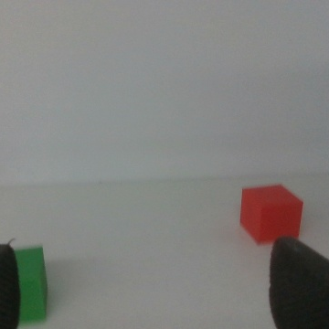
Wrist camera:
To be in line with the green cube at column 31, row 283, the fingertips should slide 9 cm to the left.
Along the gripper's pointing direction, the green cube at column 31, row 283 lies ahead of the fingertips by 19 cm.
